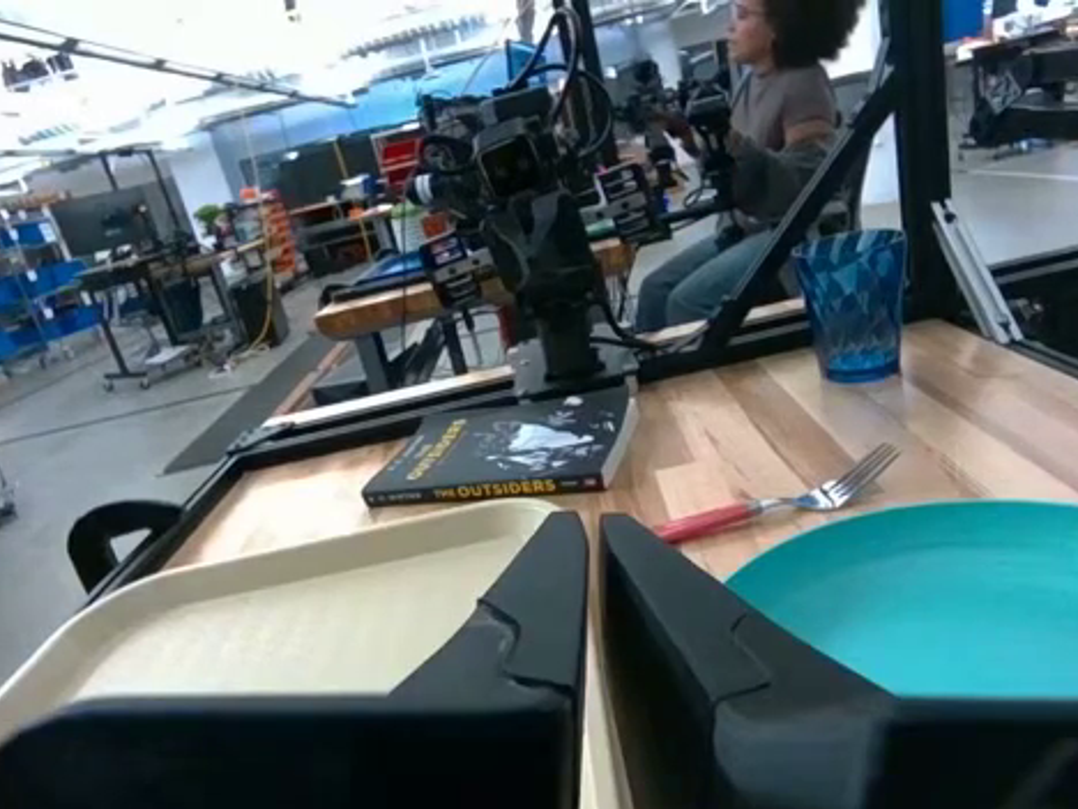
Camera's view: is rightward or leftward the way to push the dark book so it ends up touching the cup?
Rightward

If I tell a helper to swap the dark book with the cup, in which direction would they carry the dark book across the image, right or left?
Right

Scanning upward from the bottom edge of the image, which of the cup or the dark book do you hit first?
The dark book

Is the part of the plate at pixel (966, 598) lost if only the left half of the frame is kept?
Yes

